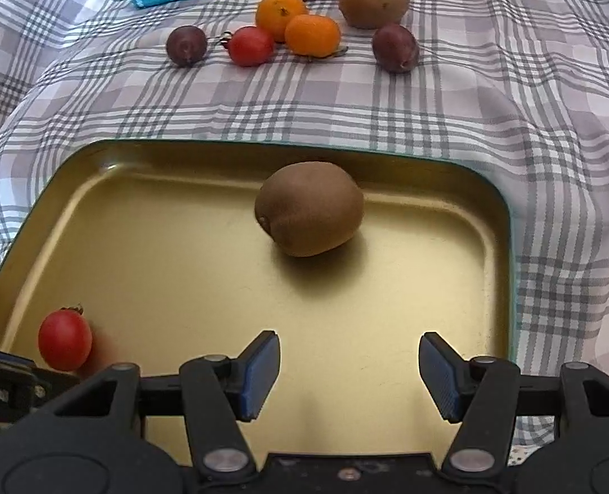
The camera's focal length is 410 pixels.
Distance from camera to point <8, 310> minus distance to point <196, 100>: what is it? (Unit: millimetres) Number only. -66
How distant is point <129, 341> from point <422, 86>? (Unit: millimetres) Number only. 260
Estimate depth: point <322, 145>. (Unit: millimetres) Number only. 247
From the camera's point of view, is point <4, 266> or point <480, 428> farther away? point <4, 266>
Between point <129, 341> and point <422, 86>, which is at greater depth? point <422, 86>
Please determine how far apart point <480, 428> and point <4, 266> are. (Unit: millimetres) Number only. 302
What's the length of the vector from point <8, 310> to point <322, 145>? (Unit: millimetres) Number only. 249
